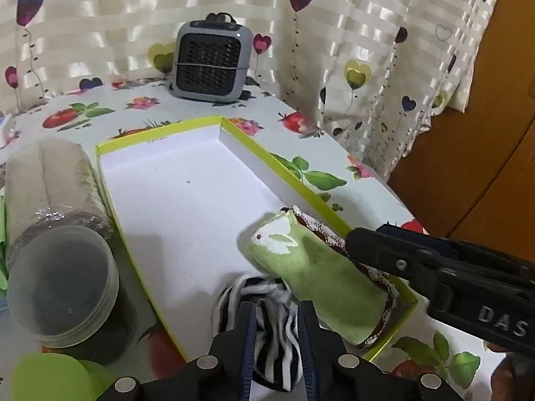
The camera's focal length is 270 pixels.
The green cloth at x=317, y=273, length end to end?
10.5 cm.
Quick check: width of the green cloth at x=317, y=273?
4.2 cm.
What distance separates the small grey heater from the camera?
31.8 cm.
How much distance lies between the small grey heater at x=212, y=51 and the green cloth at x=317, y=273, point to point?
35.0 cm.
